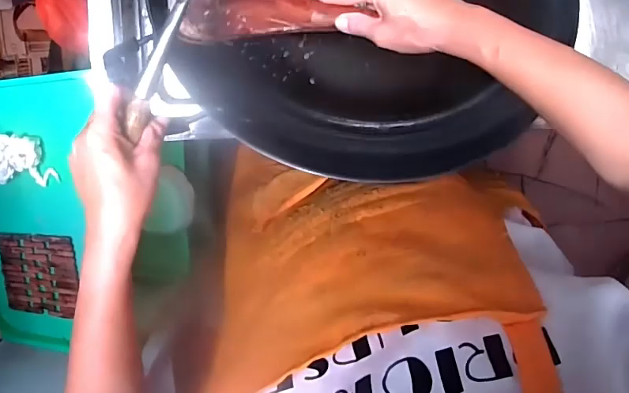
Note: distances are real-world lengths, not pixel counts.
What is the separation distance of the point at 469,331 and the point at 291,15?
360 mm

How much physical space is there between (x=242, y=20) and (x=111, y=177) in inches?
8.83

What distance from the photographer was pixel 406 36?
15.16 inches

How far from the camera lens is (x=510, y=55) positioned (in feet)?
1.124

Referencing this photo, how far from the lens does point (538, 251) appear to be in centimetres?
37.4

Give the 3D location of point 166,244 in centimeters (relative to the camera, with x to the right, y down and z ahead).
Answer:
(-31.4, 10.5, 100.2)

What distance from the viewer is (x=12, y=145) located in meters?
0.628

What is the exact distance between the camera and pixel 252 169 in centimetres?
72.9

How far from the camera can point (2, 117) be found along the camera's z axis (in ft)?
2.132

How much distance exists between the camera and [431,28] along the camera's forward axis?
0.374 meters

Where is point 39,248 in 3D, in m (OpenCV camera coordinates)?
(-0.445, 0.090, 0.702)

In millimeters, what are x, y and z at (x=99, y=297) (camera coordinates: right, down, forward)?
(-168, 82, 353)

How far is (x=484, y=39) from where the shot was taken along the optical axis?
0.354 m

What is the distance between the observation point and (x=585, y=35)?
0.527 metres
